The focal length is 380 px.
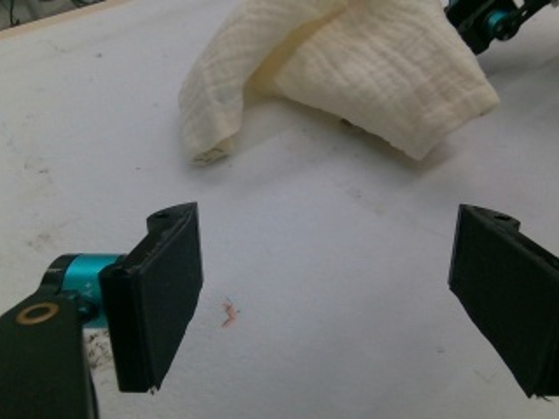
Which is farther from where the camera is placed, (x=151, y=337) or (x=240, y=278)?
(x=240, y=278)

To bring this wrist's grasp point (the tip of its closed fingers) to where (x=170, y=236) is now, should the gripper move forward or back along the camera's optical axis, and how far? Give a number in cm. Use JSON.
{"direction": "back", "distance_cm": 2.8}

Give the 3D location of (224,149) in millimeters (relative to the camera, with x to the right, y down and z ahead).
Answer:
(-33, -36, 231)

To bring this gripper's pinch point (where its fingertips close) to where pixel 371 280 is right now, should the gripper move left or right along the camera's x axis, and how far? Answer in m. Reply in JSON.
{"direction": "right", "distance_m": 0.029}

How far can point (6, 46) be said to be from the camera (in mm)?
345

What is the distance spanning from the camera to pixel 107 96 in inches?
11.11

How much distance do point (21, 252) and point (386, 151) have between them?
8.11 inches

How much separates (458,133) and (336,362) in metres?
0.168

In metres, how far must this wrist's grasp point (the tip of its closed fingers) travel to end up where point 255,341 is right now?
0.067

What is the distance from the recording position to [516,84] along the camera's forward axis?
0.892ft

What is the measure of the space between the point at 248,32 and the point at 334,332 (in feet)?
0.539

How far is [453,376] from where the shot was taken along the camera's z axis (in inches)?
5.63

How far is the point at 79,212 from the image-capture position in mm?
207

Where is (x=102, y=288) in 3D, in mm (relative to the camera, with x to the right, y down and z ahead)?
(-33, 15, 71)

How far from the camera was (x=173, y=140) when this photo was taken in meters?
0.245

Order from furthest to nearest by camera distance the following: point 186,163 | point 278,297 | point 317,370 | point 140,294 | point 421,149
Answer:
point 186,163 → point 421,149 → point 278,297 → point 317,370 → point 140,294

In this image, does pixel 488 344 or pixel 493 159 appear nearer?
pixel 488 344

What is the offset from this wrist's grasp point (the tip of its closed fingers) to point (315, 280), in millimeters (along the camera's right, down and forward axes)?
(4, 25, 60)

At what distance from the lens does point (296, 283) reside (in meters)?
0.173

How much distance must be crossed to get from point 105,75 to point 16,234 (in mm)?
158

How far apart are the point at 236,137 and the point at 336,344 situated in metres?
0.145

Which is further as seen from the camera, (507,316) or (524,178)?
(524,178)

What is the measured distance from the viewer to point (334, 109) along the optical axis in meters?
0.230

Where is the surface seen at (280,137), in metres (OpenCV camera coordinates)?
(0.001, -0.046, 0.243)

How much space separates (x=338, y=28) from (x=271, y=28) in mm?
42

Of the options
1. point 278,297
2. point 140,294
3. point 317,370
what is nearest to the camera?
point 140,294

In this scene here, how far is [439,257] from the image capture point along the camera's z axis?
0.178 metres
